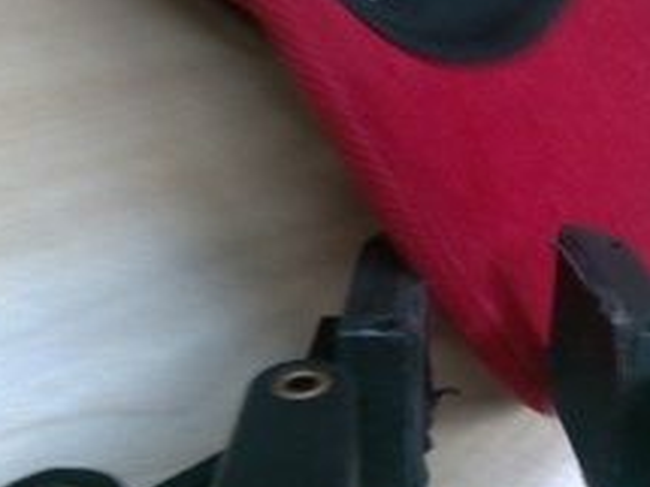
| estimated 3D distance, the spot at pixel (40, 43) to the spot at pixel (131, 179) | 4.4 cm |
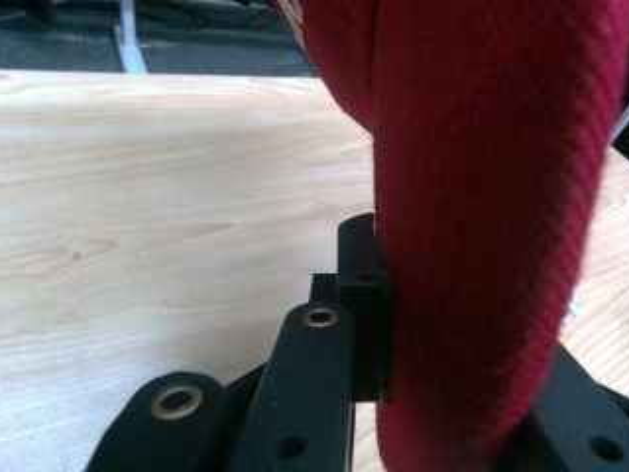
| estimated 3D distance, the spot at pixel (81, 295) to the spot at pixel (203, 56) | 160.5 cm |
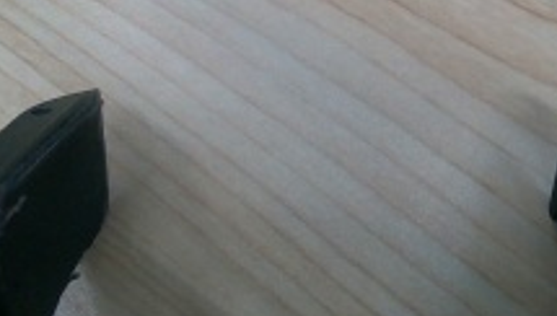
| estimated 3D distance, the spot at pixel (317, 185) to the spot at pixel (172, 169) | 2.7 cm |
